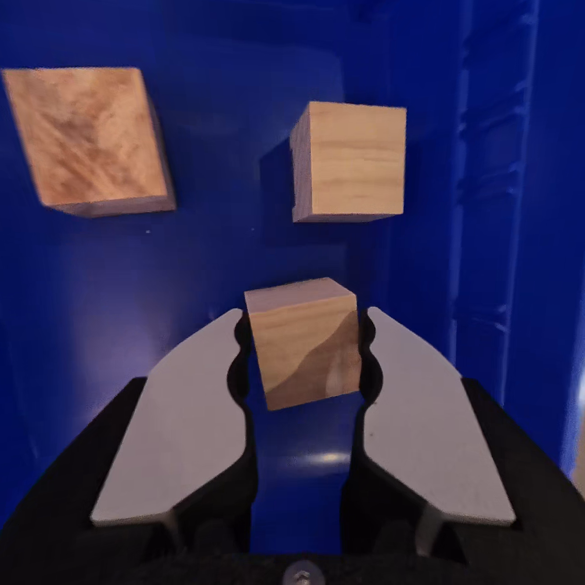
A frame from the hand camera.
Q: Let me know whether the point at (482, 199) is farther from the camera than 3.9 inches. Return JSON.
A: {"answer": true}
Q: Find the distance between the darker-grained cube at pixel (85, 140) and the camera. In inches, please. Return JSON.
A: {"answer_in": 4.9}
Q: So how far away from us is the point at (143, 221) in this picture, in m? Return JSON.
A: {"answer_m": 0.167}
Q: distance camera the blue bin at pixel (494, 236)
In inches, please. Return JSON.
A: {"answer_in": 5.0}
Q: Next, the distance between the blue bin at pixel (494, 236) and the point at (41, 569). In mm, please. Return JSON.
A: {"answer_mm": 148}
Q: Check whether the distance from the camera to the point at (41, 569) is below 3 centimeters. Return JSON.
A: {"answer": false}
